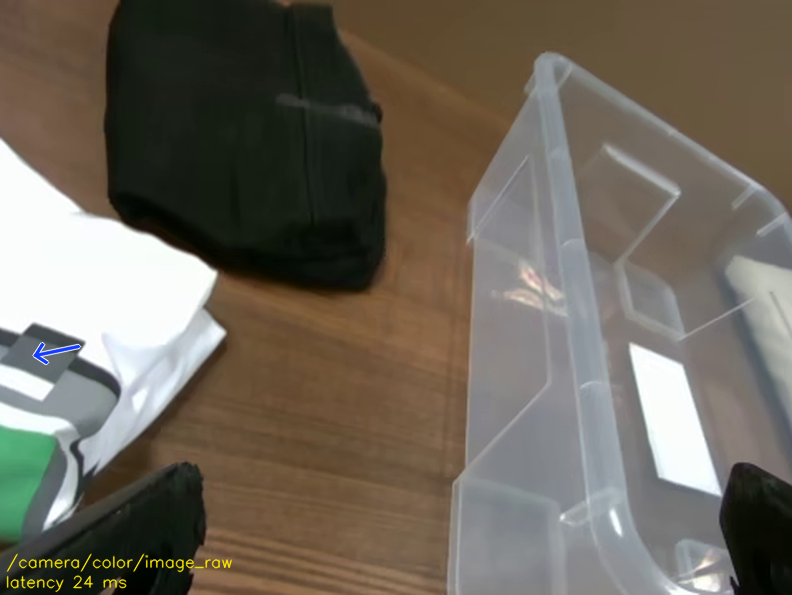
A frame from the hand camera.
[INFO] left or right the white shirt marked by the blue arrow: left
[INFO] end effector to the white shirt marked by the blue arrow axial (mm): 89
